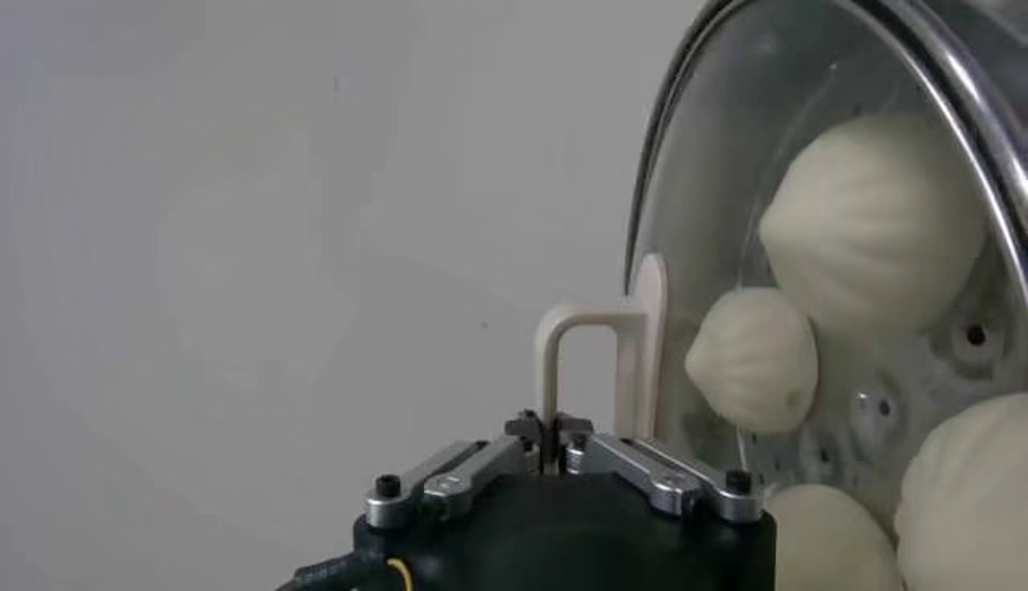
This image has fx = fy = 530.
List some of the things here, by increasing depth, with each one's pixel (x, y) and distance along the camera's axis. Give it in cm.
- white steamed bun: [961, 519], 12.5 cm
- white steamed bun: [876, 227], 16.6 cm
- white steamed bun: [826, 540], 20.5 cm
- white steamed bun: [752, 357], 25.4 cm

